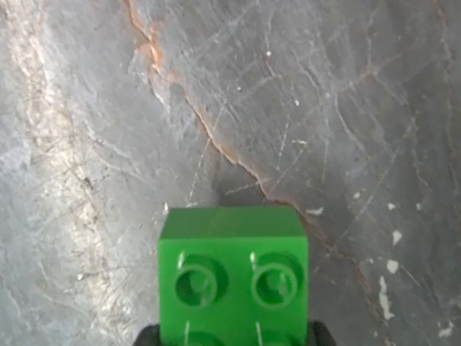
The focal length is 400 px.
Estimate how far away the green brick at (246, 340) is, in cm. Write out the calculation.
Physical size ≈ 2.9 cm
Endpoints: (161, 340), (305, 340)
Apparent size = 305 − 161 = 144 px
Depth = focal length × physical size ÷ apparent size = 400 × 2.9 ÷ 144 = 8.1 cm
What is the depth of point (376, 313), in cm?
13.0
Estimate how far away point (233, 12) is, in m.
0.120
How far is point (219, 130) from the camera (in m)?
0.123
